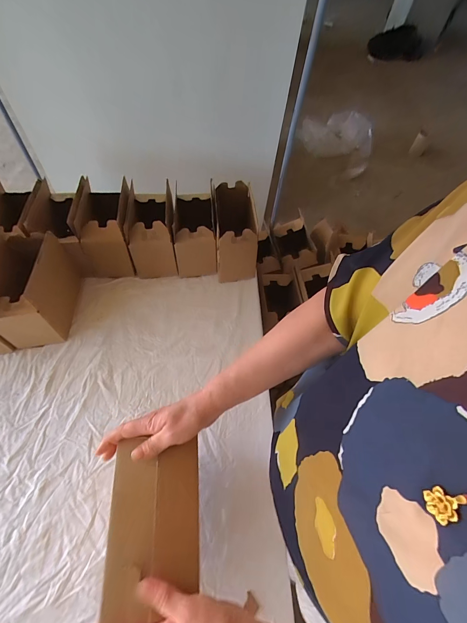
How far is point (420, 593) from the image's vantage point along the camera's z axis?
0.568 ft

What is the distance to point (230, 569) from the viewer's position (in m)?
0.496

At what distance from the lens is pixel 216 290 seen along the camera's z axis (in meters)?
0.841

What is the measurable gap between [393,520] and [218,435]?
0.452 m

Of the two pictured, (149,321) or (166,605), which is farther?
(149,321)

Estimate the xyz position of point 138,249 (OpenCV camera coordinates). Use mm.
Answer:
(-237, -154, 746)

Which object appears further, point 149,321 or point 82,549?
point 149,321

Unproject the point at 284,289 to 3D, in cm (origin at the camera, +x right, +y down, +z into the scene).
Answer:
(16.4, -6.9, 95.2)

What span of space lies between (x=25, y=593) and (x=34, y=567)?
3.1 centimetres

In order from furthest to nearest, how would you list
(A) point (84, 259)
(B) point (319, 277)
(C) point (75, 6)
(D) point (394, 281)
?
(B) point (319, 277), (A) point (84, 259), (C) point (75, 6), (D) point (394, 281)

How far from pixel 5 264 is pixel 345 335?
0.713 m

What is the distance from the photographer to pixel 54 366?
26.94 inches

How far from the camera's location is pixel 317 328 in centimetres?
38.3

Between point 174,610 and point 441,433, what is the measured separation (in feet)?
1.030

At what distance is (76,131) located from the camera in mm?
995

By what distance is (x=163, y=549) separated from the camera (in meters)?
0.334

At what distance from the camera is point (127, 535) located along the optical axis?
343 millimetres

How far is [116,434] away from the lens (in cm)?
39.4

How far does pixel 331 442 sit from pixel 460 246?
0.647 feet

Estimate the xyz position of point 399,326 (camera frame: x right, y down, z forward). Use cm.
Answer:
(12.6, 1.1, 22.7)

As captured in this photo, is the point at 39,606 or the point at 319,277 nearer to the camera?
the point at 39,606

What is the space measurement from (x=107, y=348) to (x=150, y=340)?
100mm

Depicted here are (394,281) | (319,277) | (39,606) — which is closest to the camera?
(394,281)
